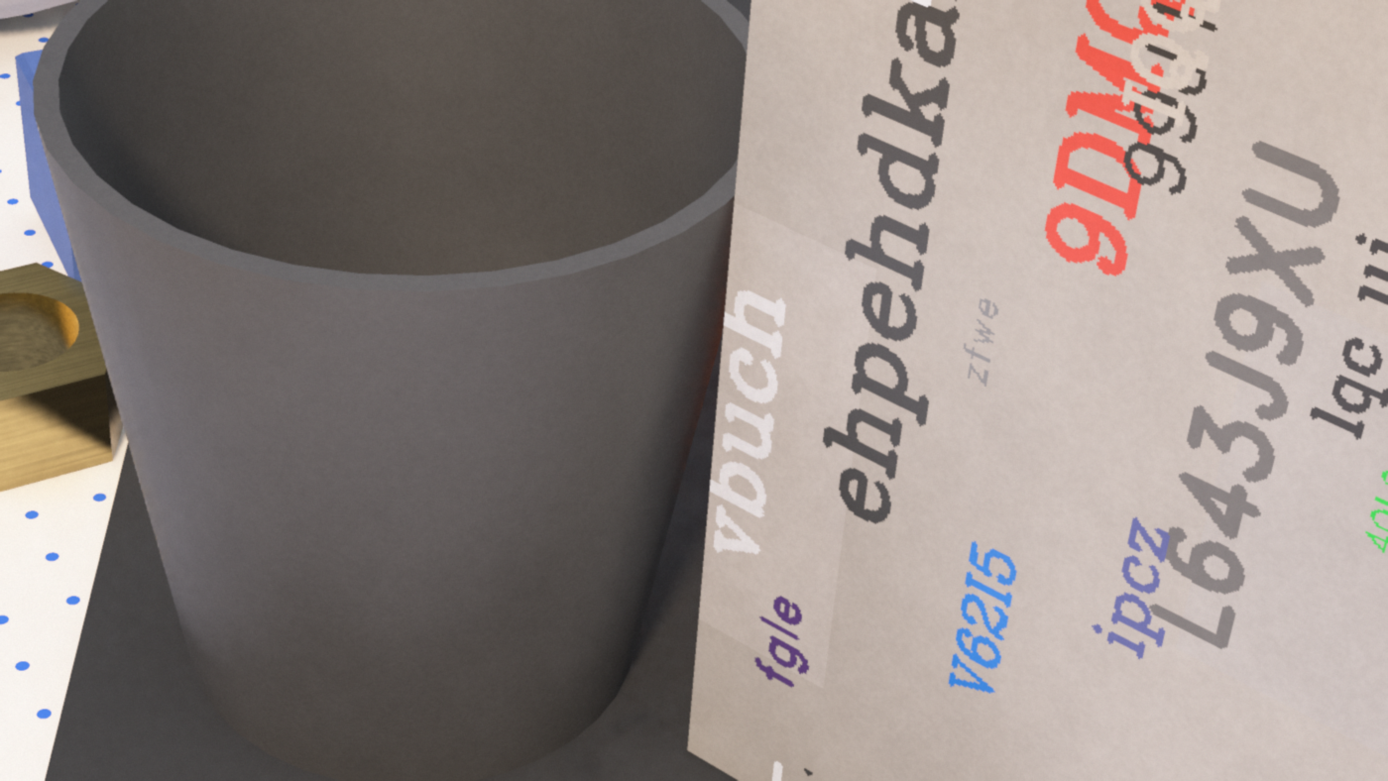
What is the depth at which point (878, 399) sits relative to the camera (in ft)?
1.007

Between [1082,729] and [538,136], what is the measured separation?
0.381ft

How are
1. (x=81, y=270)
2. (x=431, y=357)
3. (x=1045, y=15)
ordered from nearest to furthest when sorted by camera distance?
(x=1045, y=15), (x=431, y=357), (x=81, y=270)

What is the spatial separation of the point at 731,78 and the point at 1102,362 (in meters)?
0.076

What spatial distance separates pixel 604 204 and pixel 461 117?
0.024m

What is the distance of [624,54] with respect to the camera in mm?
356

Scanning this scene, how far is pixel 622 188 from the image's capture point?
36.4 cm

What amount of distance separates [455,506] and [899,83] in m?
0.075

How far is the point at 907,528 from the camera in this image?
0.314 m

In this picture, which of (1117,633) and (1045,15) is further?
(1117,633)

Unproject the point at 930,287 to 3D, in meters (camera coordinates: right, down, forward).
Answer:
(0.026, -0.011, 0.294)

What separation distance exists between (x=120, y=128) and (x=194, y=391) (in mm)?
49

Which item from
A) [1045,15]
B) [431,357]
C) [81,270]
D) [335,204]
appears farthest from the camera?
[335,204]

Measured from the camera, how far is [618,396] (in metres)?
0.313

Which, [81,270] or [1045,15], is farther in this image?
[81,270]

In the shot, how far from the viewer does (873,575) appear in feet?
1.054

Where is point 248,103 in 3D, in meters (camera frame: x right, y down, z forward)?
(-0.060, -0.039, 0.360)

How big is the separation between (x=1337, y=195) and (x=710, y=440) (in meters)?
0.173

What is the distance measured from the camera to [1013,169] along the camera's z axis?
0.279 meters

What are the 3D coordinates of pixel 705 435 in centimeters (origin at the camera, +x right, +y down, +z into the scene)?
(0.2, 0.7, 41.7)

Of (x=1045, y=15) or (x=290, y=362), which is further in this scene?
(x=290, y=362)

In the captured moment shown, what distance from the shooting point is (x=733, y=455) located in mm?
327

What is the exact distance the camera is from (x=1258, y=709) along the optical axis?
0.293 metres
